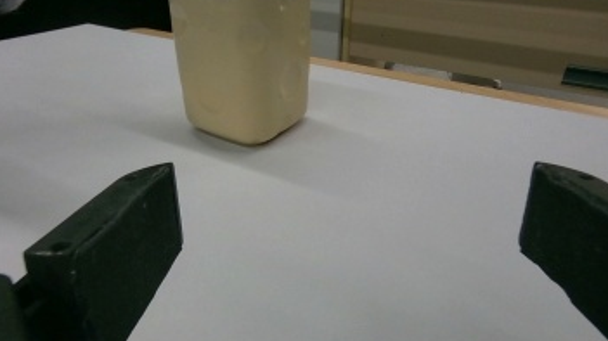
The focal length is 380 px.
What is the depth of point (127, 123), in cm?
31.5
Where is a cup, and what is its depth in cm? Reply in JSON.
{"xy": [241, 18], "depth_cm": 23.2}
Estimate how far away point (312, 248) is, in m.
0.20
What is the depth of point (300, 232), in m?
0.21
